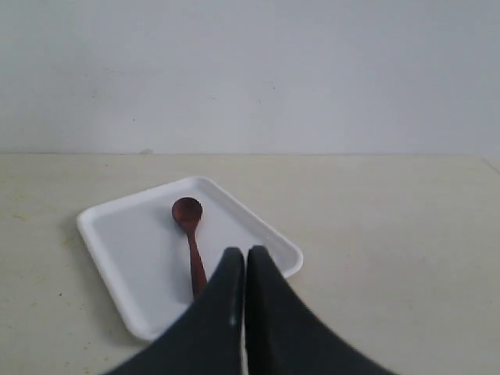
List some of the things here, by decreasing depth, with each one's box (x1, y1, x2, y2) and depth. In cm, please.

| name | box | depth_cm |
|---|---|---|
| dark red spoon | [172, 197, 207, 298] | 51.2 |
| white tray | [77, 177, 303, 341] | 47.2 |

